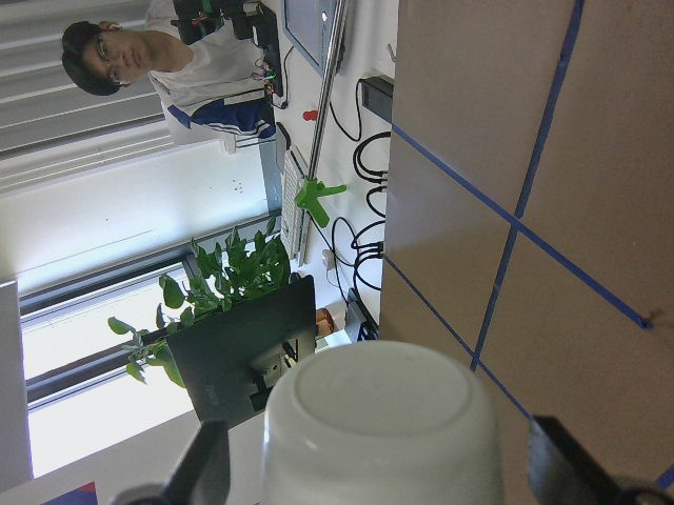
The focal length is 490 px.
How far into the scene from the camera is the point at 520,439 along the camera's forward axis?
2.113 ft

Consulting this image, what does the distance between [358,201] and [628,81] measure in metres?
0.687

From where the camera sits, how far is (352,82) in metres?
0.876

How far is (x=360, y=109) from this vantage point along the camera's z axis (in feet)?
2.884

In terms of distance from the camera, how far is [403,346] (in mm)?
142

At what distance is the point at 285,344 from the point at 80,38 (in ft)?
3.053

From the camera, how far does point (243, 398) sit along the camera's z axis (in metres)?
1.166

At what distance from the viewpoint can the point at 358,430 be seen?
119 millimetres

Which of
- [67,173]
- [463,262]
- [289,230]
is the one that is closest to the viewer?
[463,262]

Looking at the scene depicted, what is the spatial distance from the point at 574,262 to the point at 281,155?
3.320 ft

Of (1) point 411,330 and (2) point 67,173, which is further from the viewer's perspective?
(2) point 67,173

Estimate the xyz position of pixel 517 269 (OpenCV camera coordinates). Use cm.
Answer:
(19.5, 1.9, 53.6)

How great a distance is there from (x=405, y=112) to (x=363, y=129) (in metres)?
0.270

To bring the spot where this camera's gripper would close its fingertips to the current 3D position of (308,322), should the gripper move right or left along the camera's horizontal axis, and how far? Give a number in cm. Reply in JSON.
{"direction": "left", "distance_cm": 8.3}

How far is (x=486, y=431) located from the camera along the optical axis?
0.119 meters

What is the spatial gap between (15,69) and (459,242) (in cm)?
321.0

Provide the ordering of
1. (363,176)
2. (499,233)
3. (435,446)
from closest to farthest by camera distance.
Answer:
(435,446)
(499,233)
(363,176)

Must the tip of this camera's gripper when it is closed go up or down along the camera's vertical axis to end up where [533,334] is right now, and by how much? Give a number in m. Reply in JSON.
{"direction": "down", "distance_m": 0.034}

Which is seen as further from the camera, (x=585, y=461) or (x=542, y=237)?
(x=542, y=237)

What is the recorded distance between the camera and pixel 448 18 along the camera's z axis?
0.498m

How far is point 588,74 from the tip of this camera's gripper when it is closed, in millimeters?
347

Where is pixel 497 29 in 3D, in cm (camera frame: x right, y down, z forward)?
(14.5, -20.3, 44.6)

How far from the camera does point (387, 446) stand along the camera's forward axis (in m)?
0.115

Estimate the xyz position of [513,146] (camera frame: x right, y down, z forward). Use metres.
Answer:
(0.170, -0.103, 0.478)

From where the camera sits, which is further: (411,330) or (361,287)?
(361,287)

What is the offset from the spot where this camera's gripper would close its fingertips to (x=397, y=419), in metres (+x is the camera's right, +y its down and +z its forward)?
(0.003, -0.017, -0.039)

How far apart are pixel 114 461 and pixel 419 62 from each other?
2.520m
